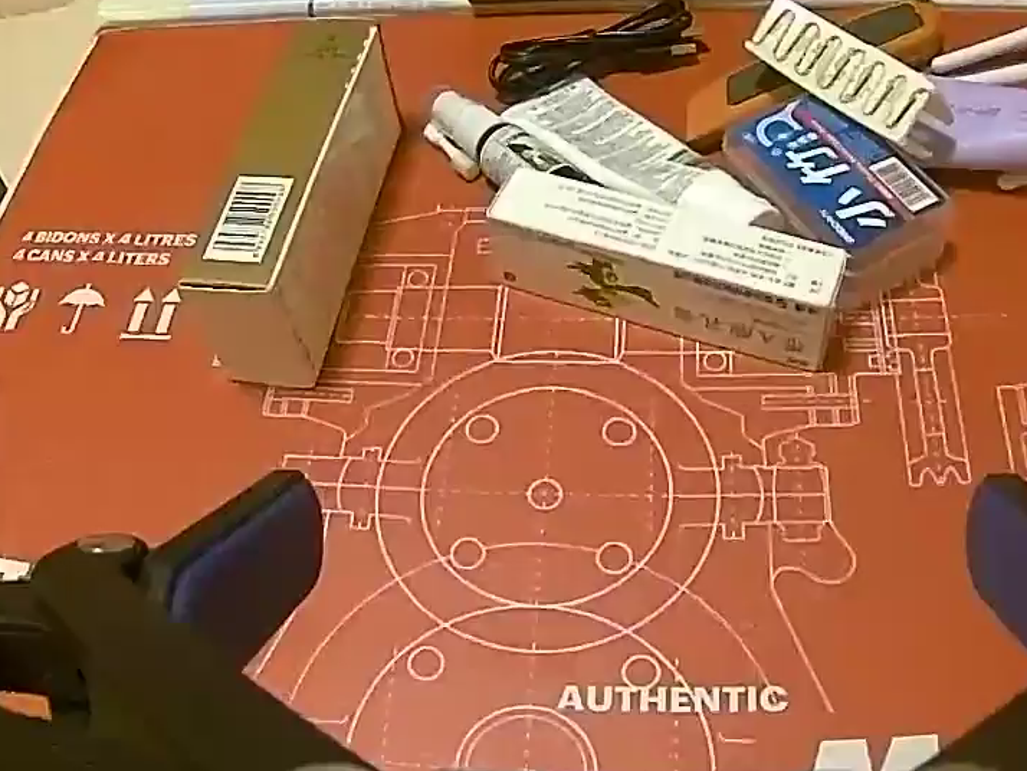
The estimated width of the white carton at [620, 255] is 4 cm.
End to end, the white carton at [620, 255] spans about 13 cm.
